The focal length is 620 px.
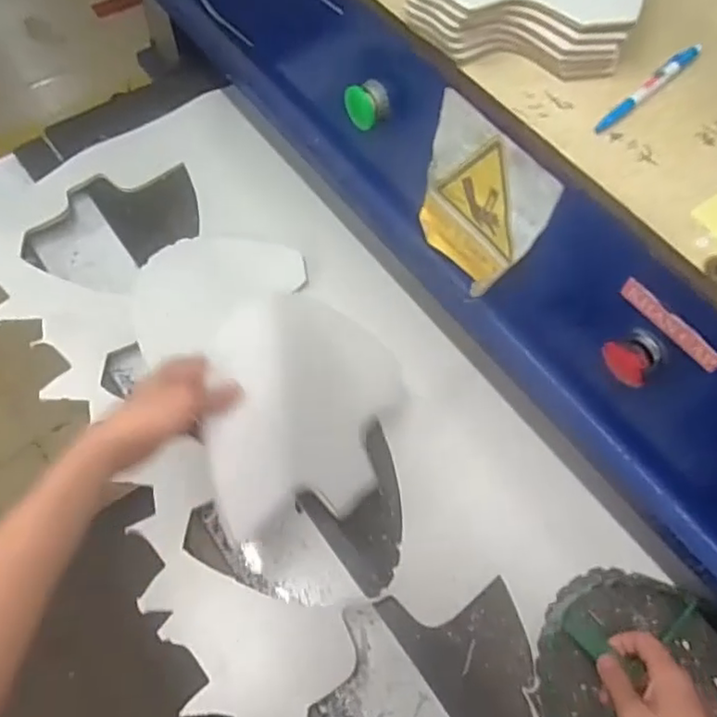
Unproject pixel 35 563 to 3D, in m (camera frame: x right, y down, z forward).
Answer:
(-0.213, 0.135, 0.409)

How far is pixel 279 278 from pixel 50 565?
1.343ft

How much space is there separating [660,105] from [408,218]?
0.242 metres

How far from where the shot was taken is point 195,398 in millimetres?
525

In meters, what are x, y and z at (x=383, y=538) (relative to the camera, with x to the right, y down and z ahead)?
(0.025, 0.183, 0.630)

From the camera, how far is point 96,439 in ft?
1.476

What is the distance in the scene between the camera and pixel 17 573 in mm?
397

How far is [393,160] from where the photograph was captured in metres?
0.603

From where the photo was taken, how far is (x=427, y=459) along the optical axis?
2.183 feet

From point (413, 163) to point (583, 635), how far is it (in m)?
0.456

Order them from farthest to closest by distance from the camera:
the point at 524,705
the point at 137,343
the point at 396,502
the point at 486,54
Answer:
the point at 137,343, the point at 396,502, the point at 524,705, the point at 486,54

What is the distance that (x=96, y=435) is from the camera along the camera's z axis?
0.450 meters

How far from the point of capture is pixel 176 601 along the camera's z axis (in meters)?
0.605

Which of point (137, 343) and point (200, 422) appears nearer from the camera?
point (200, 422)

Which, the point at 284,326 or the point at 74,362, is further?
the point at 74,362

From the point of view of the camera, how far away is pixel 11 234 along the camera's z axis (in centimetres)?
76.9

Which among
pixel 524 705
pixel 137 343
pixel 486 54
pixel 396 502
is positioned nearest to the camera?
pixel 486 54

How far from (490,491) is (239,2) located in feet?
2.032

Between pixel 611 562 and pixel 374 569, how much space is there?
0.778 feet

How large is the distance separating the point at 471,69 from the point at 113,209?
0.532 m

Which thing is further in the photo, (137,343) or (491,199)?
(137,343)

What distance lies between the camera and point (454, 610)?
598mm

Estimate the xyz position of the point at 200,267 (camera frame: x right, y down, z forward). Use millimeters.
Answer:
(-191, -111, 753)
